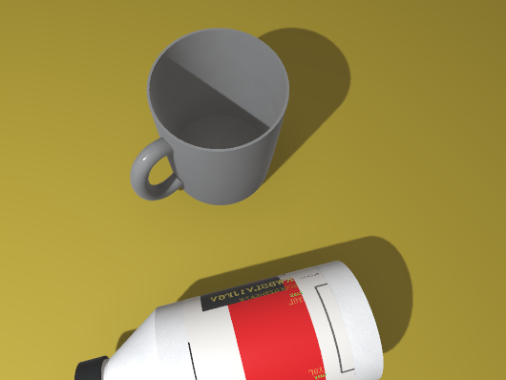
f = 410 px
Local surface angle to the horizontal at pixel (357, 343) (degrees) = 19°
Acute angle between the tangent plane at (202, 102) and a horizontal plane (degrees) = 89°
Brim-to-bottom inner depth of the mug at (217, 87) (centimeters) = 8.9 cm
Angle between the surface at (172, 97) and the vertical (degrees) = 0°
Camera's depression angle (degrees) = 71°
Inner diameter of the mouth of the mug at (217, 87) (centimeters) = 7.0 cm
